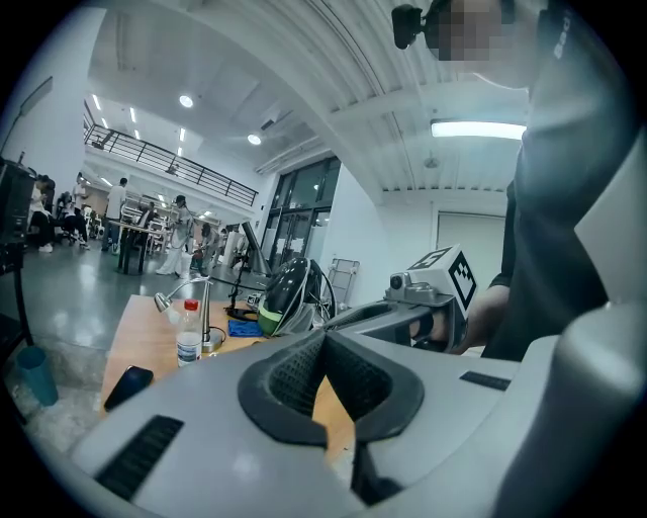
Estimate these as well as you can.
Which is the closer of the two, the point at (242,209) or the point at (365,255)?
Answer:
point at (365,255)
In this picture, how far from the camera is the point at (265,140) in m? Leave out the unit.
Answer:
4.08
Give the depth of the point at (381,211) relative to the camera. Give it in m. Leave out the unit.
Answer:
2.92
